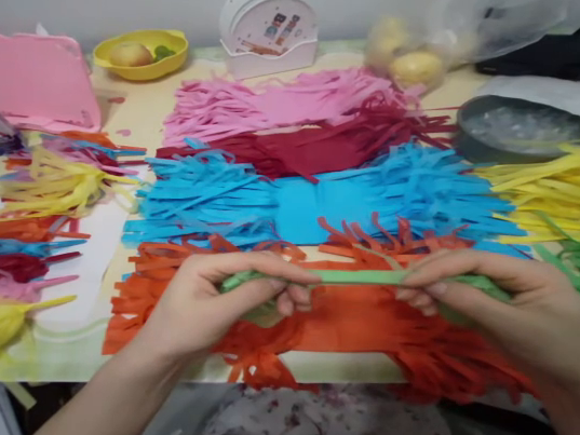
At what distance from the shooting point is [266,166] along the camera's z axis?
503mm

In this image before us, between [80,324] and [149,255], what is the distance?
0.394ft

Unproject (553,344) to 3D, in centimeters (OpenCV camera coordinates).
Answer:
(13.4, 8.7, 20.6)

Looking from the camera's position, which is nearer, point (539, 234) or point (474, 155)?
point (539, 234)

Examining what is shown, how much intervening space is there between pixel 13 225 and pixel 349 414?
21.08 inches

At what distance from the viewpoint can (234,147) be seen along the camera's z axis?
52.5 cm

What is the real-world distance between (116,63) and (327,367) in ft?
2.397

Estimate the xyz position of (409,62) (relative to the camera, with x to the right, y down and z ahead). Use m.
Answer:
(0.189, -0.335, 0.567)

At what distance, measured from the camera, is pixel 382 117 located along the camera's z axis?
0.516m

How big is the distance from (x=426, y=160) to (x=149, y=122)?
495mm

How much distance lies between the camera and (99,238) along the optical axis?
42.6 cm

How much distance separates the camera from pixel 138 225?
43.9cm

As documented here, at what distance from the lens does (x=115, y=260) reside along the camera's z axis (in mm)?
410

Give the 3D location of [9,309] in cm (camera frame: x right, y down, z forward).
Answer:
(-29.1, 12.7, 32.7)

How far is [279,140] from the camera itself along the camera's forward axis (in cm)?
53.6

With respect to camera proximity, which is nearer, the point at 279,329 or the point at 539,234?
the point at 279,329

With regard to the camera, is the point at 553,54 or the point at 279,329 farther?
the point at 553,54

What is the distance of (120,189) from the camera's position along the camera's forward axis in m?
0.471

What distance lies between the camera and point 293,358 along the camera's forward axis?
0.362 m

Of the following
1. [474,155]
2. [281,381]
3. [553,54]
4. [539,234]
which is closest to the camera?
[281,381]

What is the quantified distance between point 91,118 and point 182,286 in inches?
19.57

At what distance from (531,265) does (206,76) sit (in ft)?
2.190

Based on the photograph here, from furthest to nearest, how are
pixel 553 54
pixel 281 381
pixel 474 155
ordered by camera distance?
1. pixel 553 54
2. pixel 474 155
3. pixel 281 381
